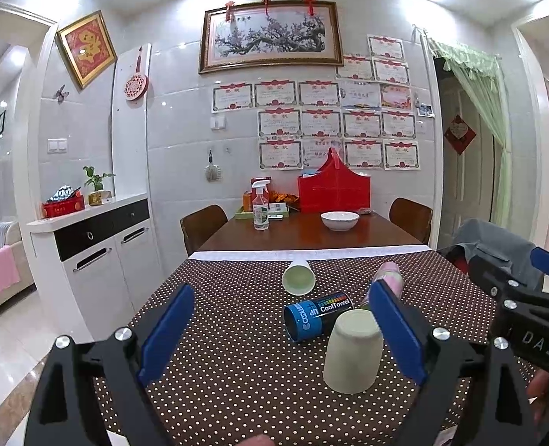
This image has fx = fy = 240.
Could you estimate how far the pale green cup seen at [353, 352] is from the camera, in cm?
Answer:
The camera is 24.1 centimeters from the pale green cup seen at [353, 352].
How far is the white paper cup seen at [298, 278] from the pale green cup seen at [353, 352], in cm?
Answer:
My estimate is 29.8 centimeters.
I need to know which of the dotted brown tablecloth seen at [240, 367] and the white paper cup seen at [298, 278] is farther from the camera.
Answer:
The white paper cup, I'd say.
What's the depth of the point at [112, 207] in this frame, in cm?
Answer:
About 118.8 centimeters from the camera.
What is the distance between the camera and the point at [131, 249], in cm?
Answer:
About 136.8 centimeters from the camera.
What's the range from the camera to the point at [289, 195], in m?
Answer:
Maybe 1.461 meters.
